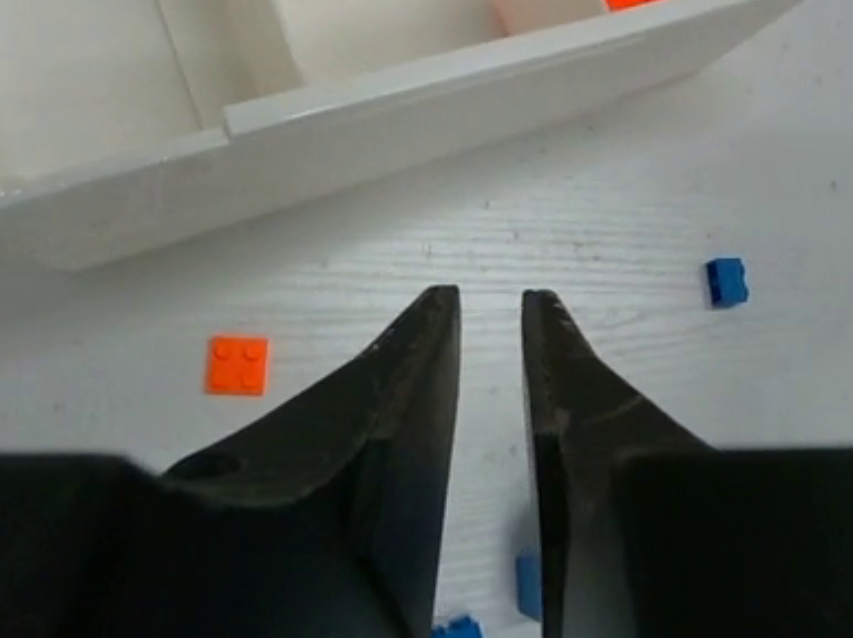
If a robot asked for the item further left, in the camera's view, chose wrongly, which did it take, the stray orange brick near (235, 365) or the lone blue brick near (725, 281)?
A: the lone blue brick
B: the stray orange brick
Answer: A
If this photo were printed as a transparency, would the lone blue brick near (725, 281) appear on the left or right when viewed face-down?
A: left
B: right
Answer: A
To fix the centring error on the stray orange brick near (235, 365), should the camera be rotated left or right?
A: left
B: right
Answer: A
